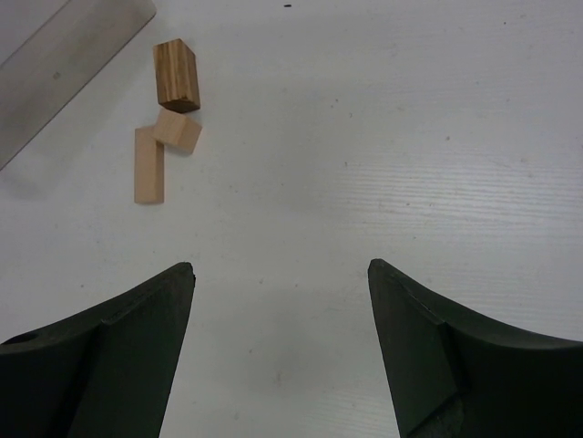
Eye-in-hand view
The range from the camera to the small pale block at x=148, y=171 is 34.9cm.
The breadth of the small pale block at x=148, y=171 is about 2.7cm.
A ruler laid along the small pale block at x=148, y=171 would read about 7.7cm.
